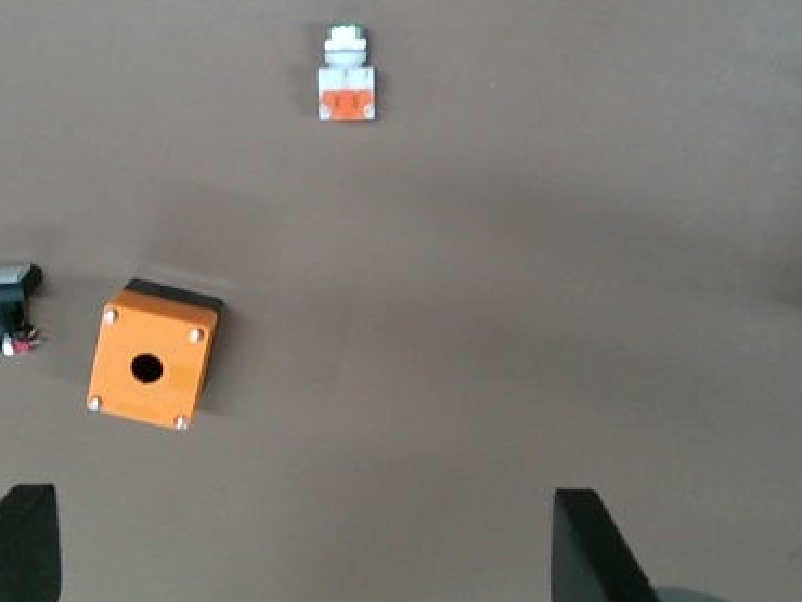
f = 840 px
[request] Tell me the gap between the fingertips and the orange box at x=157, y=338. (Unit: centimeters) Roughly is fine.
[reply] 41 cm
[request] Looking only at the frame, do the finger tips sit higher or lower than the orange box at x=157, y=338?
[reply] lower
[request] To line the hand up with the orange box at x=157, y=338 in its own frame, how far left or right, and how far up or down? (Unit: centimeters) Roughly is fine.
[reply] 12 cm left and 5 cm down
